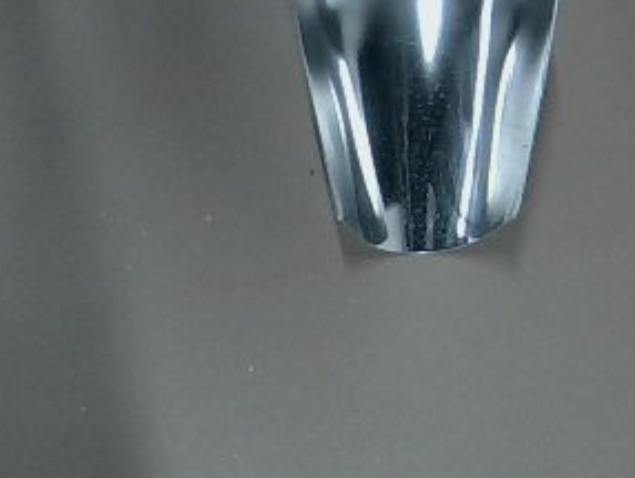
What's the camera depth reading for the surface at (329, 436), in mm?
412 millimeters

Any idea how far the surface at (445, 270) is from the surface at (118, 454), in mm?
152 millimeters

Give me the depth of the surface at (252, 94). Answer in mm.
421 millimeters

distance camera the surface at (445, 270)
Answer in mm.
419 millimeters

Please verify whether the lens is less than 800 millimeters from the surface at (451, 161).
yes

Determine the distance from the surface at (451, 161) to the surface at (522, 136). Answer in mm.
27 millimeters

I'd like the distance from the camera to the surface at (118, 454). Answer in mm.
409 millimeters

